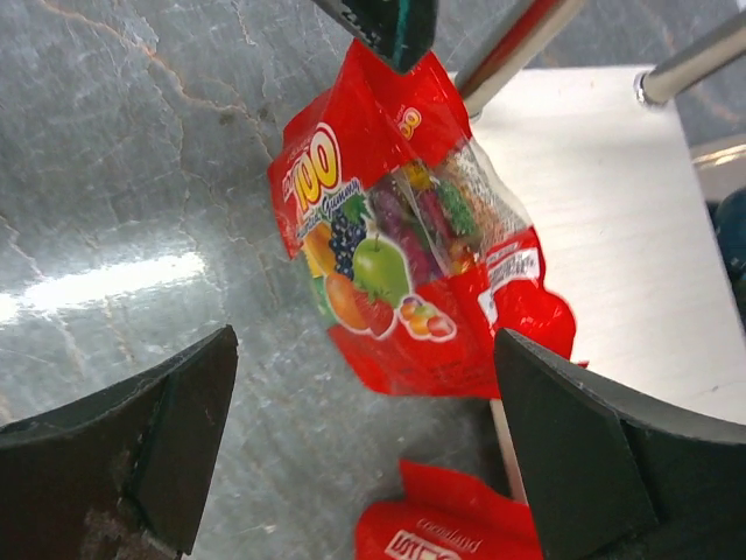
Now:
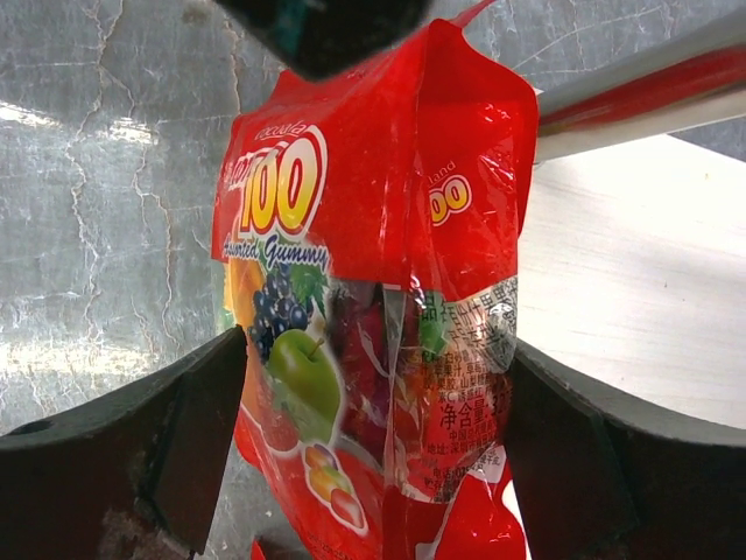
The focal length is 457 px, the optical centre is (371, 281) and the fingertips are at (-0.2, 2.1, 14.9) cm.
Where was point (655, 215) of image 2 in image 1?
[569, 119]
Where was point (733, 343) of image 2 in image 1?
[668, 183]
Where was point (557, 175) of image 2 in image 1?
[494, 117]
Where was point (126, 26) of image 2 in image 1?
[189, 140]
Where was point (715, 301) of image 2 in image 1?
[638, 160]
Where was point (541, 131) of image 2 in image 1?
[469, 89]
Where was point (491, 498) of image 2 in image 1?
[537, 287]
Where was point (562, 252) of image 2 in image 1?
[520, 163]
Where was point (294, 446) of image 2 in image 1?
[393, 317]
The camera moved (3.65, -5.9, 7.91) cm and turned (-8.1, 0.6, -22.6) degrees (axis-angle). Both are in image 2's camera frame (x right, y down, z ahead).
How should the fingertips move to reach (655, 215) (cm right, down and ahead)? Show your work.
In image 1: (569, 119)
Lens distortion: small
Corrected for the turn = (569, 119) rotated by (8.1, -0.6, 22.6) degrees = (635, 139)
Shift in y = 139 - 215 = -76 px
Pixels from centre = 139 - 281 = -142 px
Depth = (focal length × move down - pixels from centre × move ahead) / shift = (457 × (-5.9) - (-142) × 7.91) / (-76) = (-2696.3 - (-1123.22)) / (-76) = -1573.08 / (-76) = 20.7 cm
Right of the camera ≈ 13.0 cm
Down from the camera ≈ -3.0 cm
From the fingertips = (right, down, depth) - fingertips = (13.0, -3.0, 20.7) - (-0.2, 2.1, 14.9) = (13.2, -5.1, 5.8) cm
Between the fingers? no
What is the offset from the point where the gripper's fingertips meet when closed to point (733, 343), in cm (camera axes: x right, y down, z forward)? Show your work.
In image 1: (668, 183)
Lens distortion: small
Corrected for the turn = (668, 183) rotated by (8.1, -0.6, 22.6) degrees = (695, 241)
Shift in y = 241 - 343 = -102 px
Pixels from centre = 241 - 281 = -40 px
Depth = (focal length × move down - pixels from centre × move ahead) / shift = (457 × (-5.9) - (-40) × 7.91) / (-102) = (-2696.3 - (-316.4)) / (-102) = -2379.9 / (-102) = 23.3 cm
Right of the camera ≈ 18.8 cm
Down from the camera ≈ 3.2 cm
From the fingertips = (right, down, depth) - fingertips = (18.8, 3.2, 23.3) - (-0.2, 2.1, 14.9) = (19.0, 1.1, 8.4) cm
Between the fingers? no
